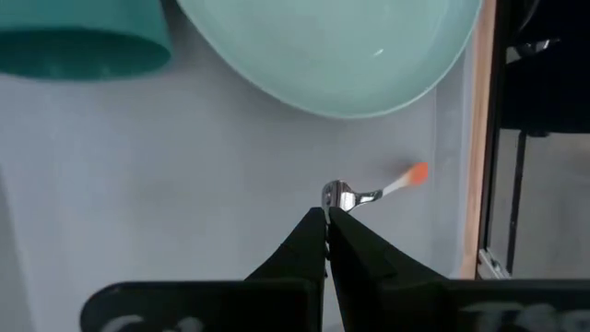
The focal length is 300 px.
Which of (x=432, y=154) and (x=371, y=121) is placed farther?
(x=432, y=154)

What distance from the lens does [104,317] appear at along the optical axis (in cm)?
3.7

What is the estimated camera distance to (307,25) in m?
0.214

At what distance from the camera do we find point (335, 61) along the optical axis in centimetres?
22.6

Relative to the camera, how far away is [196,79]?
193 mm

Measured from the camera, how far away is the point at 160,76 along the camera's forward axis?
0.603 feet

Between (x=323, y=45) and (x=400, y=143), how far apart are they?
110mm

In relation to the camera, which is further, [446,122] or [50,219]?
[446,122]

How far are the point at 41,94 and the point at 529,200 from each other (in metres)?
2.039

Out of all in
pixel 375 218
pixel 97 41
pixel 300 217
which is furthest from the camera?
pixel 375 218

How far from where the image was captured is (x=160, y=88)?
0.606 feet

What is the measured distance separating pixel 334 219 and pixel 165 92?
5.78 inches

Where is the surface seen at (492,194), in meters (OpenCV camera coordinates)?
(0.219, 0.028, 0.333)

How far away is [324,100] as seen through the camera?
0.214m

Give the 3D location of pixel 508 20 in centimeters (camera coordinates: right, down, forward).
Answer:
(21.4, -15.1, 30.1)

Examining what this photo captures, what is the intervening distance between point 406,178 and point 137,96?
22.2 cm

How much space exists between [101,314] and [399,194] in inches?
10.51

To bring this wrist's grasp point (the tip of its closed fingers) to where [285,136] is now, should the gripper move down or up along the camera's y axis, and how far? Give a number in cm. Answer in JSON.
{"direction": "up", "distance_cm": 4.3}

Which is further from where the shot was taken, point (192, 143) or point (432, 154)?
point (432, 154)

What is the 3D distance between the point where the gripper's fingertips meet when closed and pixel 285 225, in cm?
12.7

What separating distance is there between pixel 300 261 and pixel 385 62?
21.6cm

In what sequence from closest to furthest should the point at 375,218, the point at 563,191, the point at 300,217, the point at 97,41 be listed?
the point at 97,41 < the point at 300,217 < the point at 375,218 < the point at 563,191

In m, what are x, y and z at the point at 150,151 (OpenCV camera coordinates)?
(-0.093, -0.011, 0.187)

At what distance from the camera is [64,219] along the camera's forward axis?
173mm

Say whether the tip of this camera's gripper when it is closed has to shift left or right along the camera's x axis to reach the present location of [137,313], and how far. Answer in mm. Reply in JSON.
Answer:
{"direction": "left", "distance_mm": 30}

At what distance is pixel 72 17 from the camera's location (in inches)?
4.17

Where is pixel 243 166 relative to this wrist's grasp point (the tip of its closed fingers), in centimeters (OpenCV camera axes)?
(-4.9, -2.1, 10.3)
